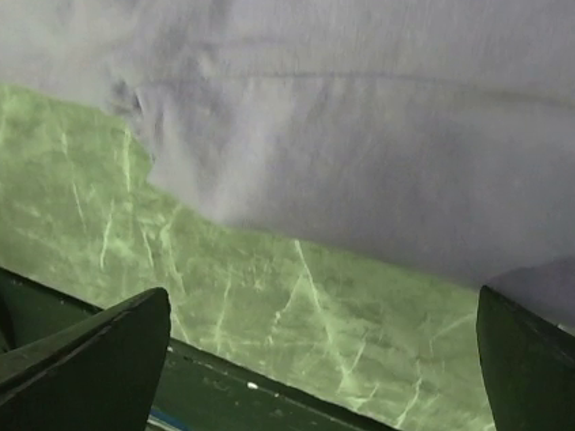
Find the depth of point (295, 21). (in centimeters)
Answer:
14.1 cm or so.
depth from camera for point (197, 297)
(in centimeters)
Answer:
Estimated at 23.4 cm.
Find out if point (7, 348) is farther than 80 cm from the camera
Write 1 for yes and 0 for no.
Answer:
0
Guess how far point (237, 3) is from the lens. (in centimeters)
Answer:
Roughly 14.9 cm.
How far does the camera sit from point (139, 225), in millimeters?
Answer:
Somewhere near 232 mm.
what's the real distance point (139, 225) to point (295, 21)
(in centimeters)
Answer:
It's about 12.4 cm.
